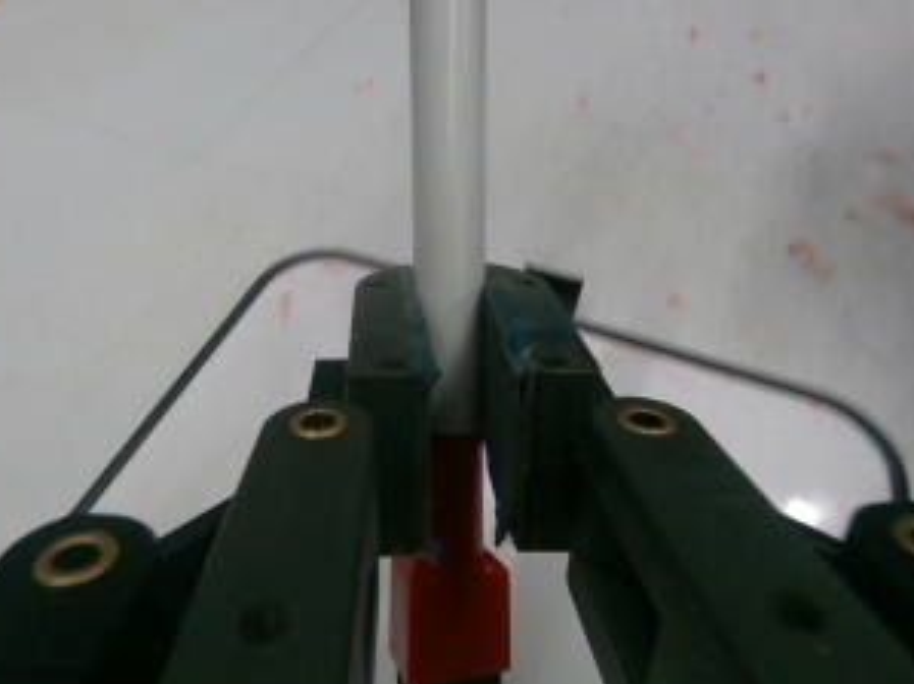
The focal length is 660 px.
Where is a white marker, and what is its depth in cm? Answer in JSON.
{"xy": [457, 239], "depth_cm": 9.5}
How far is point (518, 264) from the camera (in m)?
0.190
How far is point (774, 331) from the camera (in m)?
0.174
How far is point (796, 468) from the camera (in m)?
0.145
